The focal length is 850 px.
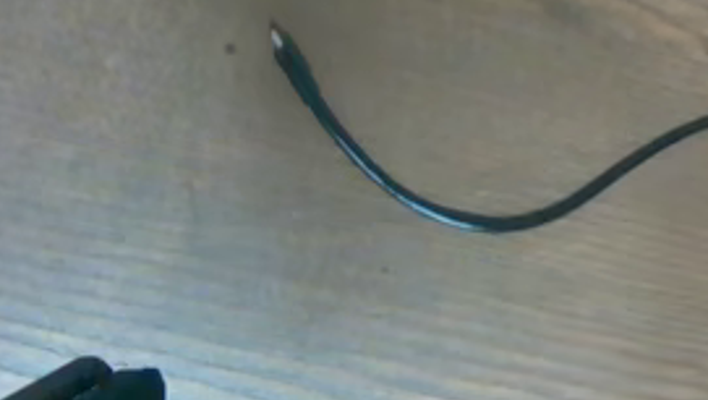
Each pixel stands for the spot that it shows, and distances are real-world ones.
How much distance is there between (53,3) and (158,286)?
110 mm

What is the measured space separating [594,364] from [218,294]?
0.507 feet

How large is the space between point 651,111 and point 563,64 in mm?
47

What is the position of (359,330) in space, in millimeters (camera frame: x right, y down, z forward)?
(4, 50, 344)

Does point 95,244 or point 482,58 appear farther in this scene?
point 482,58

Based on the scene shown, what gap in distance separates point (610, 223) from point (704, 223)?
1.86 inches

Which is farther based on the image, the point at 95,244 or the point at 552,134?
the point at 552,134

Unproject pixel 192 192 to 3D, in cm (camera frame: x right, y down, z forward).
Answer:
(-5.8, -0.4, 34.0)

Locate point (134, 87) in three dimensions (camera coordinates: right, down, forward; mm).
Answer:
(-79, -43, 339)

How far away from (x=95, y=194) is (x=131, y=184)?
0.041 feet

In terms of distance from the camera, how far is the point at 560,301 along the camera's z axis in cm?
35.6

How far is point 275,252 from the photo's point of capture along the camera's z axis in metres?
0.34

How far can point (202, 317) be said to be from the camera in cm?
33.8

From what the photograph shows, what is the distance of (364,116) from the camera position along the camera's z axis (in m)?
0.35

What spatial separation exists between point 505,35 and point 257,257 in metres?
0.14

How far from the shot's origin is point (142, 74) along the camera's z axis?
1.114 ft

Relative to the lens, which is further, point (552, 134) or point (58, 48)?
point (552, 134)

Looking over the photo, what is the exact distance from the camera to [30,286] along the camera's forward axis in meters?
0.33

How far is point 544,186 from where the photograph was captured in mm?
358

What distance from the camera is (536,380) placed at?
0.35 meters

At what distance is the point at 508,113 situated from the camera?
1.173ft
